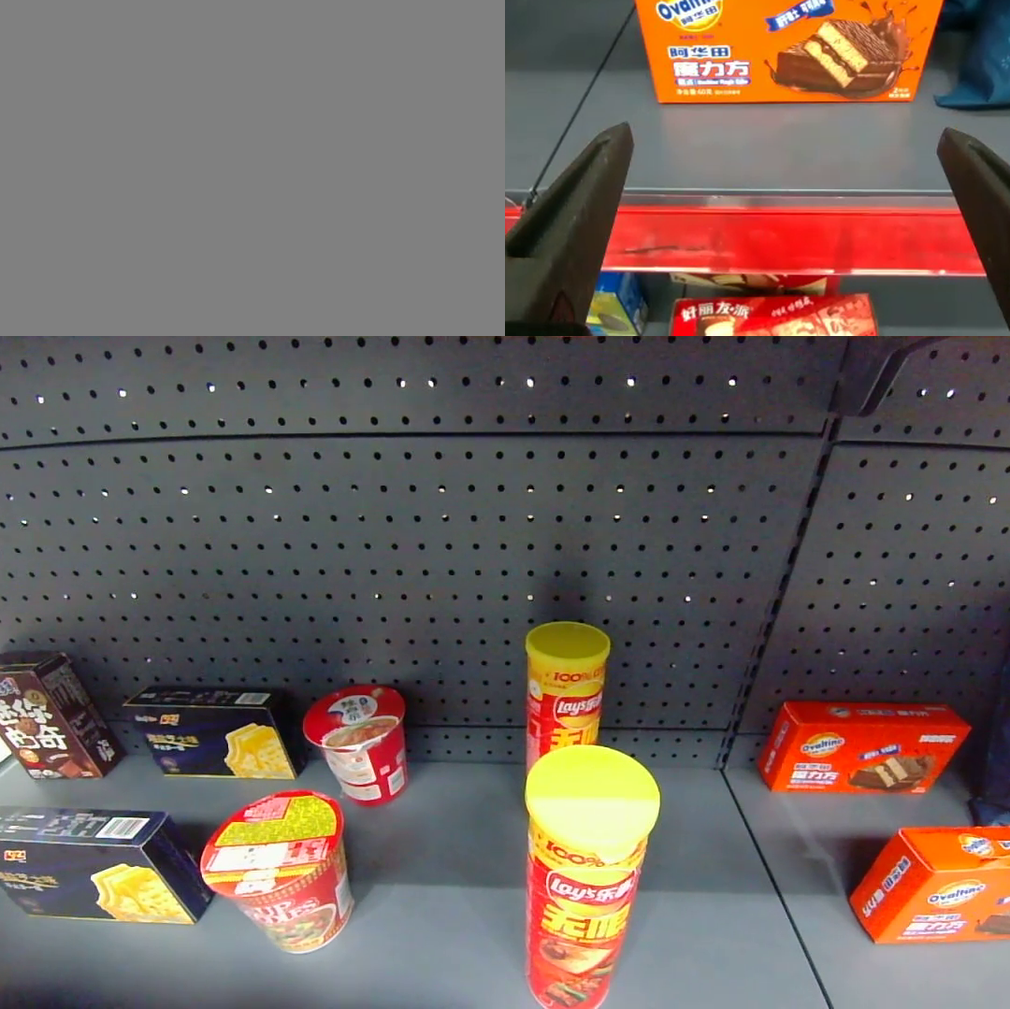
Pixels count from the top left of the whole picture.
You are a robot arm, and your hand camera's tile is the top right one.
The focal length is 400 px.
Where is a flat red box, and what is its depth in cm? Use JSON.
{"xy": [776, 327], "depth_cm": 47.3}
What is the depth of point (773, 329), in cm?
47.2
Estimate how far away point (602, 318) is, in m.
0.533
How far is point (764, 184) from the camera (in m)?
0.224
